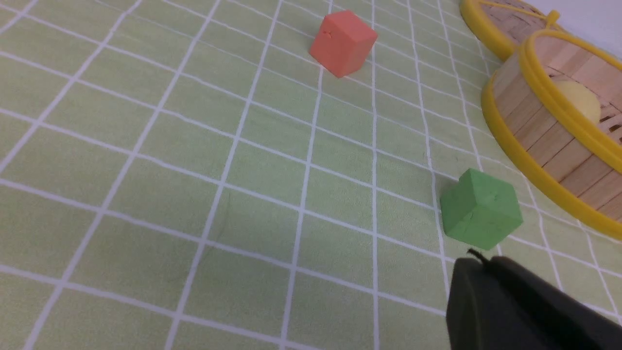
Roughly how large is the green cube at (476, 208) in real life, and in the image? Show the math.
True size: about 5.3 cm
Opposite edges: (442, 195), (519, 225)
Apparent size = sqrt((519 - 442)^2 + (225 - 195)^2) = 83 px
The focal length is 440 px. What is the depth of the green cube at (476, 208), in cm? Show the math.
Depth = focal length * true size / apparent size = 440 * 5.3 / 83 = 28.1 cm
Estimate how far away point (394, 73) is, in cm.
41.3
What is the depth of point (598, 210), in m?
0.363
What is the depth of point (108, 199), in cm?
21.2
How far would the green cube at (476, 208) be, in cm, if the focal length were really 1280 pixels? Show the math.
Depth = focal length * true size / apparent size = 1280 * 5.3 / 83 = 81.7 cm
